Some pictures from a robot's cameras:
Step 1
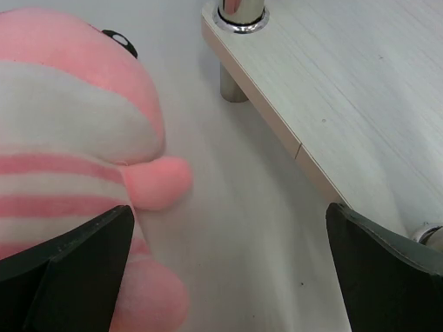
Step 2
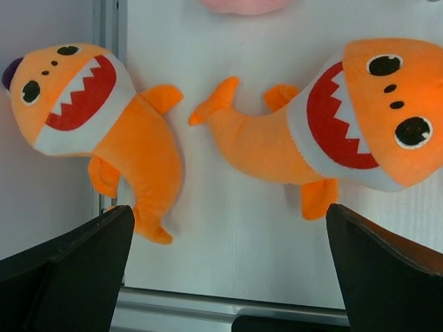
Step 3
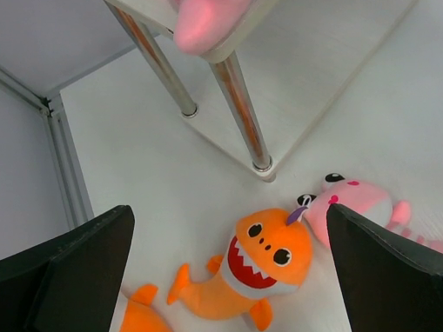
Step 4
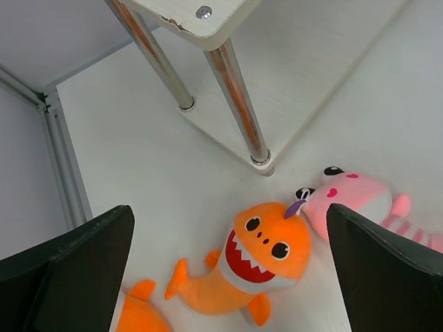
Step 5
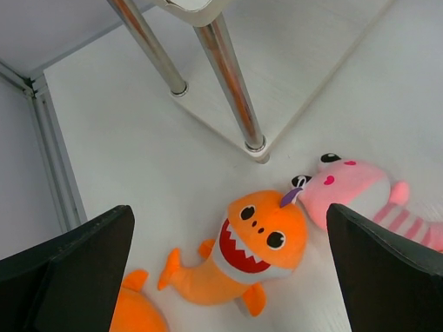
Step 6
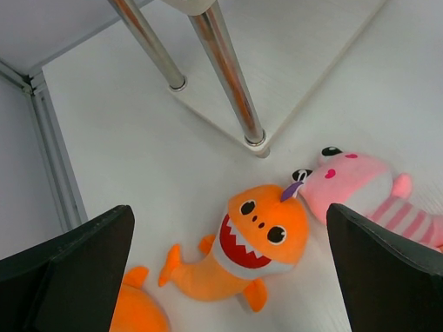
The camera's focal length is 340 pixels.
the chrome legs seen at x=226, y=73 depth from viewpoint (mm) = 313
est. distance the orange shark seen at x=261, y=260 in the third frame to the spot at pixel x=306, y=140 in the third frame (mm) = 232
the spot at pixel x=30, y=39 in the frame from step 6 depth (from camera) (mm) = 685
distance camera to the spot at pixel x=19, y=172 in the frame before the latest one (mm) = 602
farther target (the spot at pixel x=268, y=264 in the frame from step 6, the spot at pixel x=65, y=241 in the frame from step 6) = spot at pixel x=268, y=264 in the frame from step 6
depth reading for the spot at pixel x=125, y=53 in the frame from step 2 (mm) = 391
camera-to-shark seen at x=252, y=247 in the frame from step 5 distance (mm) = 415
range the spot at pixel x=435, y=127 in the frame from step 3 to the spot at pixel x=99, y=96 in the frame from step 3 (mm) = 630
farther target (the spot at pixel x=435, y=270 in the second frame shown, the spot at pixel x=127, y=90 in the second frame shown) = spot at pixel x=127, y=90 in the second frame shown
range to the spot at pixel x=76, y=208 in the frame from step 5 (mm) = 611
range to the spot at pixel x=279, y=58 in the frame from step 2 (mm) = 338
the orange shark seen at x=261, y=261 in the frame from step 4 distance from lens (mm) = 425
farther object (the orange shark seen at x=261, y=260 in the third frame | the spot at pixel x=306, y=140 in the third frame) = spot at pixel x=306, y=140 in the third frame
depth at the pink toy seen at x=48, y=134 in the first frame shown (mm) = 153
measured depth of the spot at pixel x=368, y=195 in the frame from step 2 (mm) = 310
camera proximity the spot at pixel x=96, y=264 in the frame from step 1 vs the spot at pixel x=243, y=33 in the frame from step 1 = spot at pixel x=96, y=264 in the frame from step 1
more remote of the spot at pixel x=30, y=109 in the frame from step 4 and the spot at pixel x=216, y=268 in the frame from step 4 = spot at pixel x=30, y=109 in the frame from step 4
